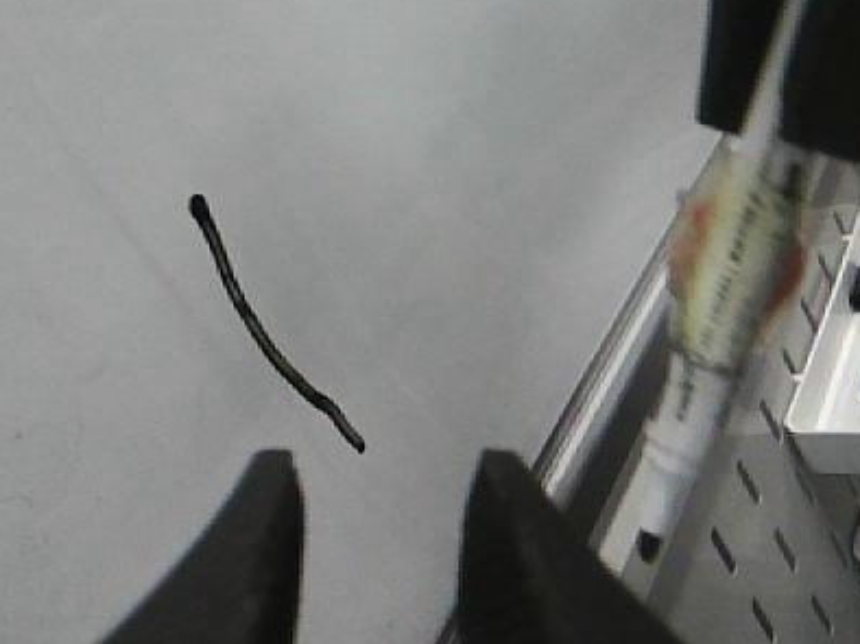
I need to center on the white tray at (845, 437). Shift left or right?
The white tray at (845, 437) lies to the gripper's right.
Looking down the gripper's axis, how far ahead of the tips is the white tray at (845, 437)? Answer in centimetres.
The axial distance from the jaws to the white tray at (845, 437) is 33.3 centimetres.
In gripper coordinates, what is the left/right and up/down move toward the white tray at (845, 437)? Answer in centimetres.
To center the white tray at (845, 437) on the tool axis, the gripper moves 21.8 centimetres to the right and 19.7 centimetres down.
